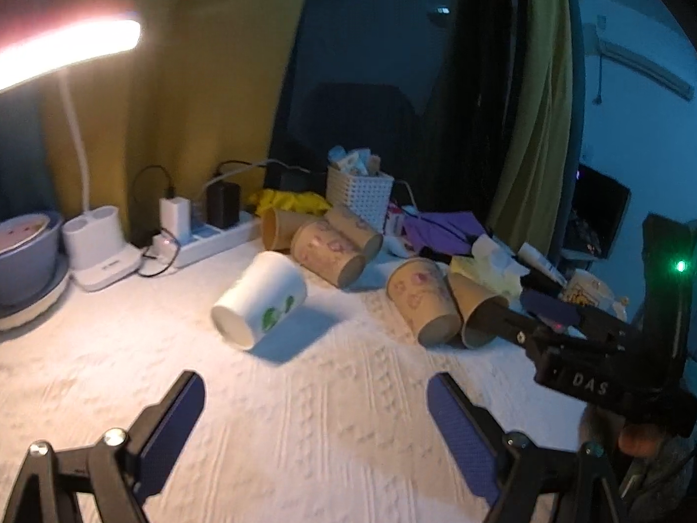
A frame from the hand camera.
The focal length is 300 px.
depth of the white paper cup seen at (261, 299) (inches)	10.7
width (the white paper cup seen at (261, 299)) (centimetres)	5.7
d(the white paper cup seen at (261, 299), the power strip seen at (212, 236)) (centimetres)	21.2
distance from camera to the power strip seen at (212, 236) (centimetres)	43.2
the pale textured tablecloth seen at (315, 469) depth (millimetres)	194
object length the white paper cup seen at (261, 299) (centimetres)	10.1
